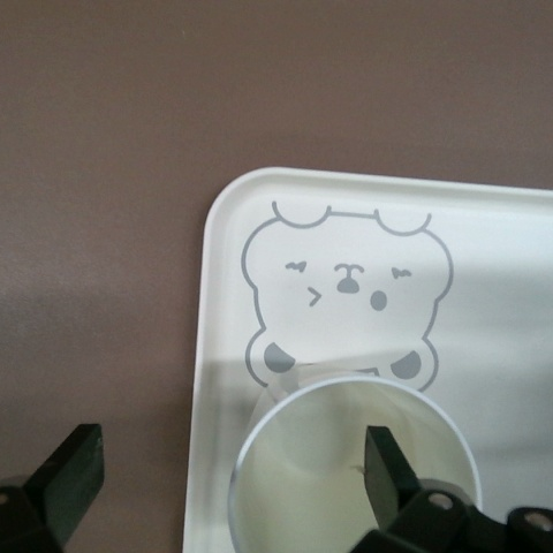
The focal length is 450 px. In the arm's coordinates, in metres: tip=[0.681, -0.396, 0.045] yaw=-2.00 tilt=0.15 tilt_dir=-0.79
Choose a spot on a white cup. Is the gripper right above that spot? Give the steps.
White cup: at (297, 498)
Where the gripper would land: (233, 450)
Error right in the picture ≈ 0.028 m
Error up in the picture ≈ -0.035 m
Picture right, in the arm's axes = (cos(yaw), sin(yaw)) = (cos(-2.00), sin(-2.00)) = (-0.416, -0.909)
Picture up, in the arm's axes = (-sin(yaw), cos(yaw)) = (0.909, -0.416)
Move = error right * picture right + error up * picture up = 0.028 * (-0.416, -0.909) + (-0.035) * (0.909, -0.416) = (-0.043, -0.011) m
Target = tip + move = (0.681, -0.396) + (-0.043, -0.011) = (0.638, -0.407) m
Length of the move = sqrt((-0.043)^2 + (-0.011)^2) = 0.044 m
Lined up (within 0.02 m)? 0.044 >= 0.02, so no
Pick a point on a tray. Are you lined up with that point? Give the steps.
Tray: at (474, 294)
Where the gripper would land: (233, 450)
Error right in the picture ≈ 0.119 m
Error up in the picture ≈ 0.057 m
Picture right, in the arm's axes = (cos(yaw), sin(yaw)) = (cos(-2.00), sin(-2.00)) = (-0.416, -0.909)
Picture up, in the arm's axes = (-sin(yaw), cos(yaw)) = (0.909, -0.416)
Move = error right * picture right + error up * picture up = 0.119 * (-0.416, -0.909) + 0.057 * (0.909, -0.416) = (0.002, -0.132) m
Target = tip + move = (0.681, -0.396) + (0.002, -0.132) = (0.683, -0.528) m
Length of the move = sqrt(0.002^2 + (-0.132)^2) = 0.132 m
Lined up (within 0.02 m)? 0.132 >= 0.02, so no
